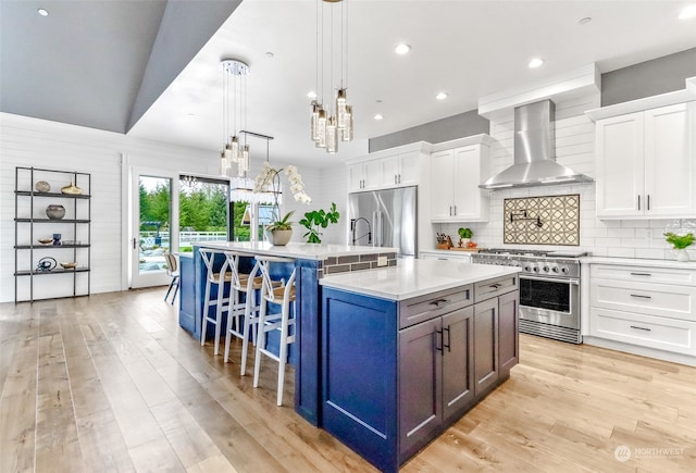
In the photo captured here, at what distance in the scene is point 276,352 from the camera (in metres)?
3.13

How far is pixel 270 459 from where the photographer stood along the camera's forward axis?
1735mm

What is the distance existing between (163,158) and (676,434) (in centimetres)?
779

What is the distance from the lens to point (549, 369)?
2.91 metres

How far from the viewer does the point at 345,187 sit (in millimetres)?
8539

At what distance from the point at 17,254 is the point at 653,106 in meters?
8.66

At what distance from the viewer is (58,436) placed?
75.3 inches

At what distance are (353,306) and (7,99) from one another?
637 cm

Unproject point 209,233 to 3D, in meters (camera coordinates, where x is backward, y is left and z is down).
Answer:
(-7.34, 3.07, -0.07)

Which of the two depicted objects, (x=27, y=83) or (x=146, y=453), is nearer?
(x=146, y=453)

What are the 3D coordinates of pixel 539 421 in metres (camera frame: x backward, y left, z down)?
(-2.12, -1.22, 1.18)

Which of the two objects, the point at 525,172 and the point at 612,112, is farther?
the point at 525,172

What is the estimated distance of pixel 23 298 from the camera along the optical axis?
17.5 feet

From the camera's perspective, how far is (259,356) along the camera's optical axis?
2566mm

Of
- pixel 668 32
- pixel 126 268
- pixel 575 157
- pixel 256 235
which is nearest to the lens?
pixel 668 32

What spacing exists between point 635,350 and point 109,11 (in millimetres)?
7133

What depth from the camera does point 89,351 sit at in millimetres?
3219

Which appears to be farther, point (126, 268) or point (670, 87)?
point (126, 268)

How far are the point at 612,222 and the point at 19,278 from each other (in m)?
8.48

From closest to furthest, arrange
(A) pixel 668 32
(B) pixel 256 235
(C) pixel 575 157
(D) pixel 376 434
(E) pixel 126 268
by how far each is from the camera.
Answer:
1. (D) pixel 376 434
2. (A) pixel 668 32
3. (C) pixel 575 157
4. (E) pixel 126 268
5. (B) pixel 256 235

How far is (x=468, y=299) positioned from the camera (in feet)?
6.92

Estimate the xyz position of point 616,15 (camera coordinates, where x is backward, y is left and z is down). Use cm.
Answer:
(-278, -224, -185)

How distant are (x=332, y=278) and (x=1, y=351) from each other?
3.54 meters
